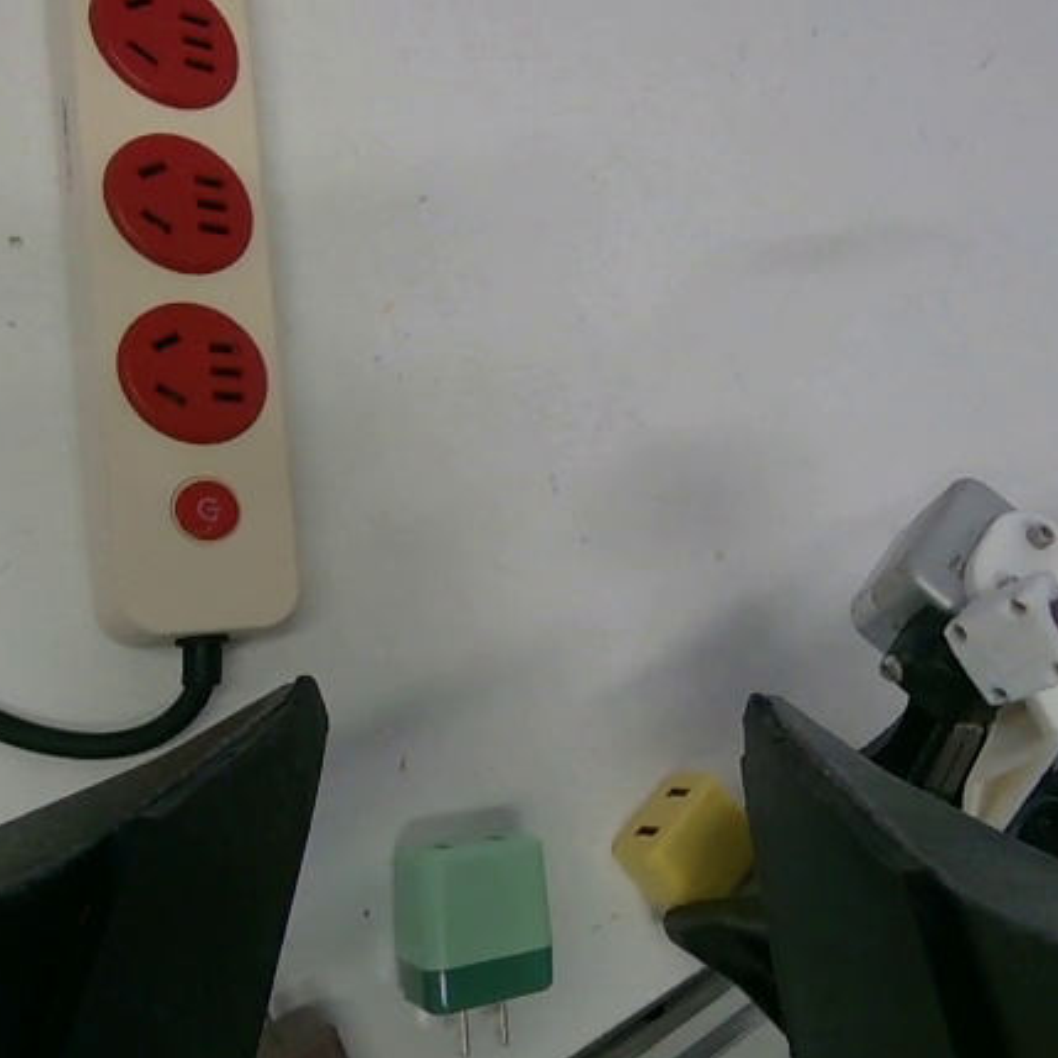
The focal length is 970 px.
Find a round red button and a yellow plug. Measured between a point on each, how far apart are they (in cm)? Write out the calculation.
Round red button: at (208, 514), depth ≈ 24.1 cm
Yellow plug: at (684, 847), depth ≈ 31.4 cm
Gap across the image ≈ 16.3 cm
Depth gap = 31.4 − 24.1 = 7.3 cm
Distance = √(gap across the image² + depth gap²) = √(16.3² + 7.3²) = 17.9 cm
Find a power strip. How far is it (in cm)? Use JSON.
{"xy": [181, 378], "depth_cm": 24.0}
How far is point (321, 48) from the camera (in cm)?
30.5
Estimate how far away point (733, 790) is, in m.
0.36
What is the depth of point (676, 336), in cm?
36.8
